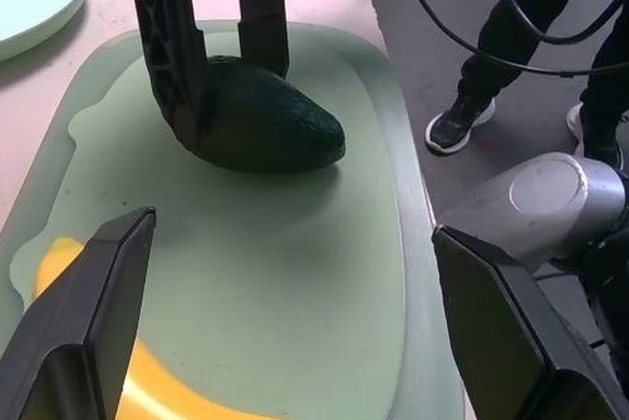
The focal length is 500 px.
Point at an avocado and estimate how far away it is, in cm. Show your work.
Position in the image: (260, 125)
Edges: (204, 107), (344, 134)
Size in the image = √((344 - 204)² + (134 - 107)²) = 143 px
Real size ≈ 6.3 cm
Depth = focal length × real size / size in the image = 500 × 6.3 / 143 = 22.0 cm
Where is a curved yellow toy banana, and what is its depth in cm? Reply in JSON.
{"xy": [160, 413], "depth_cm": 14.7}
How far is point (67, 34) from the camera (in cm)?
33.7
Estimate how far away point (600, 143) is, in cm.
121.7
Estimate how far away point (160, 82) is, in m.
0.214
